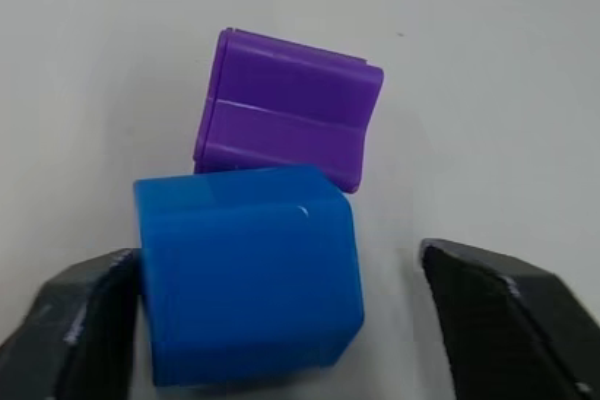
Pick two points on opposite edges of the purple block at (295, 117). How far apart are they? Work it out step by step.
True span: about 3.0 cm
Edges: (207, 98), (365, 132)
Apparent span = sqrt((365 - 207)^2 + (132 - 98)^2) = 162 px
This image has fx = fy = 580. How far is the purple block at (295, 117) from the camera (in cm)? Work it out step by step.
Distance from the camera = focal length * true span / apparent span = 580 * 3.0 / 162 = 10.7 cm
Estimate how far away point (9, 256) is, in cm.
10.5
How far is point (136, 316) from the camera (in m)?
0.103
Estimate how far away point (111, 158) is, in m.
0.121
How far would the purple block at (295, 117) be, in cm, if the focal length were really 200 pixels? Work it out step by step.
Distance from the camera = focal length * true span / apparent span = 200 * 3.0 / 162 = 3.7 cm
